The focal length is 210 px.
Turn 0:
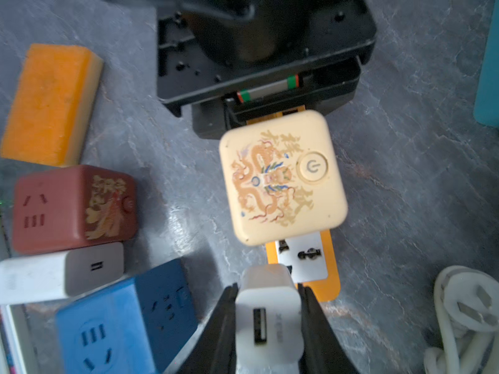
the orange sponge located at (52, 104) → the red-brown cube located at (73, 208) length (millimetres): 126
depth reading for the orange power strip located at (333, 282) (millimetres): 145
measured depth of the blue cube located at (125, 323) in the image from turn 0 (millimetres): 141
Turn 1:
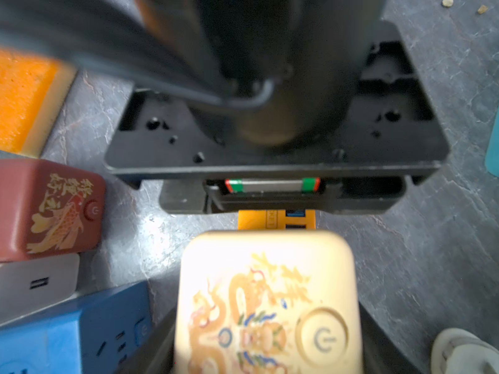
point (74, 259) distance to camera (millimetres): 172
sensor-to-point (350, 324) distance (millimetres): 59
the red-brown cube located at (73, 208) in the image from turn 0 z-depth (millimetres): 157
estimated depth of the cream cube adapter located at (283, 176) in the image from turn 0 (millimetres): 95
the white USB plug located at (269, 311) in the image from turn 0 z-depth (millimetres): 77
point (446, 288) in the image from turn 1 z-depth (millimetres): 146
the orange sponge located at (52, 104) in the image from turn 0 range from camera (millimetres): 216
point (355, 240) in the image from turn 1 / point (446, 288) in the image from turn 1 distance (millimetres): 72
